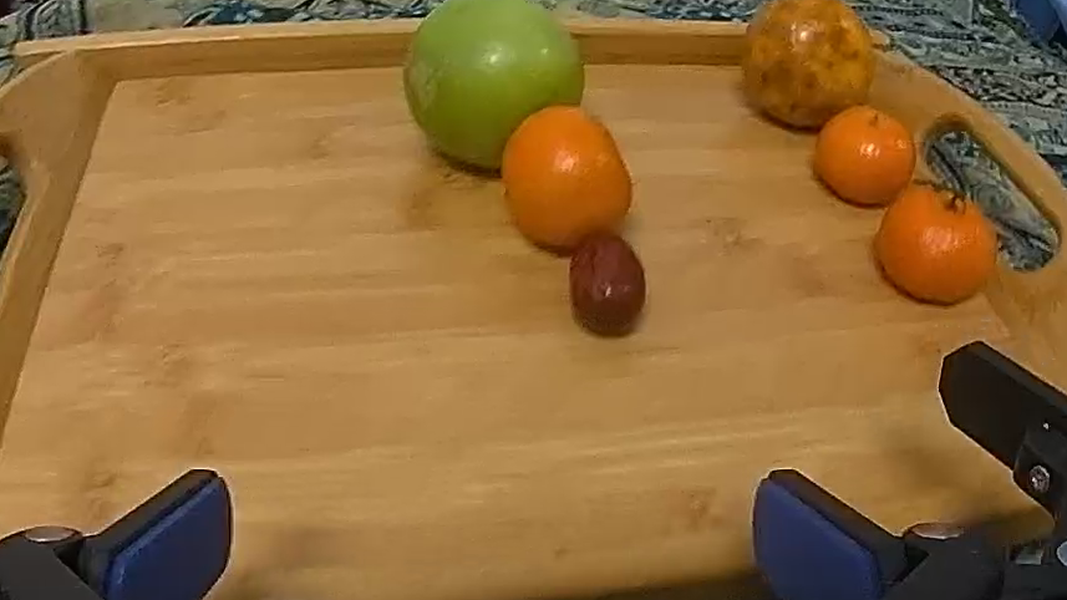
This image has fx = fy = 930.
Using column numbers that increase to the right, is the column of the speckled fruit at (809, 60) the smaller number compared with the green apple? -> no
Quick one: tapping the green apple to move it nearer the speckled fruit at (809, 60). right or left side, as seen in the image? -> left
